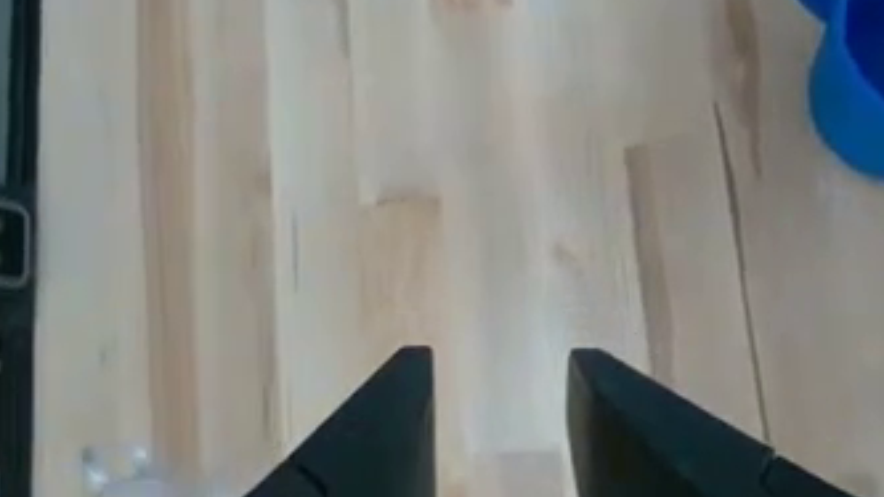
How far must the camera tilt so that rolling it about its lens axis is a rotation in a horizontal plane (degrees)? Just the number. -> 16
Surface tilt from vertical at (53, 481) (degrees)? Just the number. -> 90
